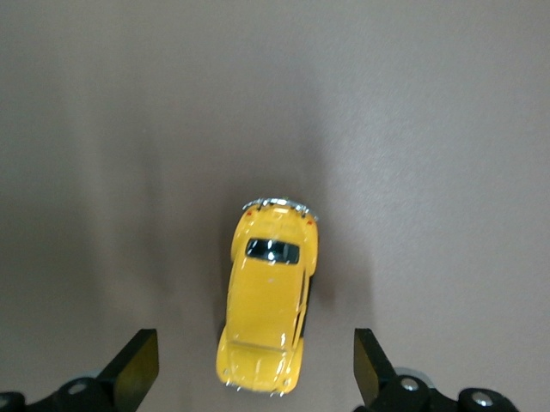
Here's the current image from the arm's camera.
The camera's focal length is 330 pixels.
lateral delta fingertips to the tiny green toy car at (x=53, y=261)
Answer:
not in the image
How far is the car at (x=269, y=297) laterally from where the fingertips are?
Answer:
right: 7 mm
